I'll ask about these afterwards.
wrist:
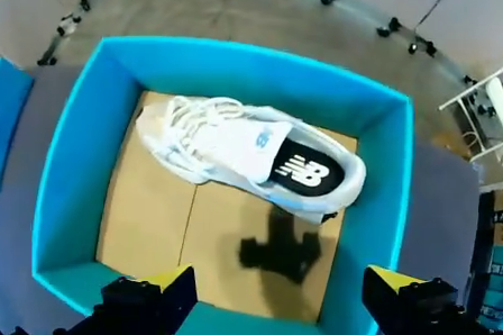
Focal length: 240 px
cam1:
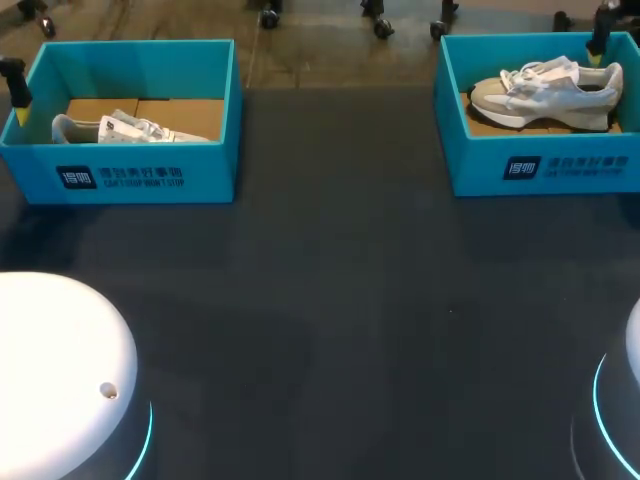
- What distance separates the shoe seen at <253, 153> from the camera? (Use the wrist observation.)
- 209 mm
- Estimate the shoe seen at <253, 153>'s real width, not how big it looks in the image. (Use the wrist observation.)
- 82 mm
